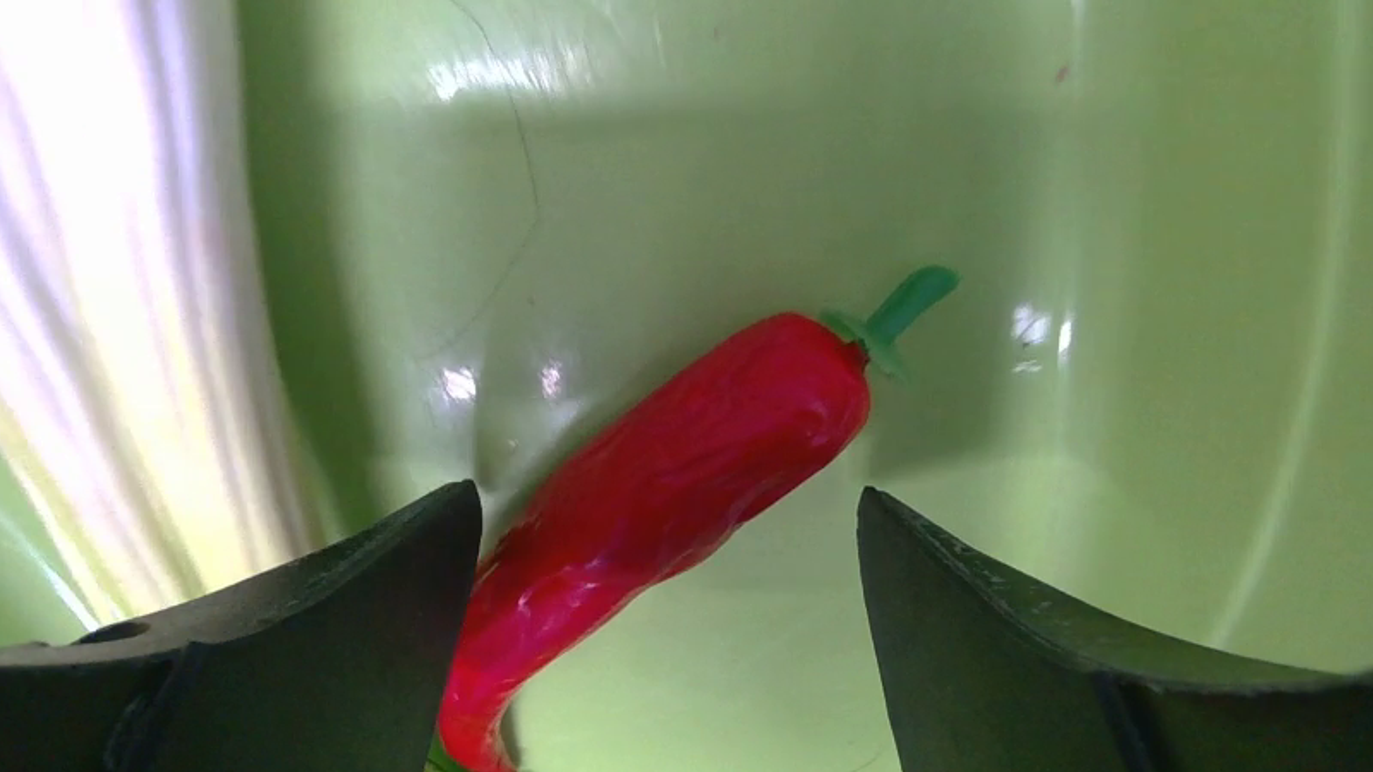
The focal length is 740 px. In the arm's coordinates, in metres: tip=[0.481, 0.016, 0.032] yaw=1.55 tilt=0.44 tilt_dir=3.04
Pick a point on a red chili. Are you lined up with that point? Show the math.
Red chili: pixel (752, 419)
Going straight down, the gripper lands at: (668, 503)
Error right in the image ≈ 0.015 m
Error up in the image ≈ 0.023 m
Image right, in the arm's axes = (cos(yaw), sin(yaw)) = (cos(1.55), sin(1.55)) = (0.021, 1.000)
Image up, in the arm's axes = (-sin(yaw), cos(yaw)) = (-1.000, 0.021)
Move = error right × image right + error up × image up = 0.015 × (0.021, 1.000) + 0.023 × (-1.000, 0.021) = (-0.023, 0.015) m
New position = tip + move = (0.481, 0.016) + (-0.023, 0.015) = (0.458, 0.031) m
Length of the move = √((-0.023)² + 0.015²) = 0.027 m
Lined up (within 0.02 m)? 0.027 ≥ 0.02, so no
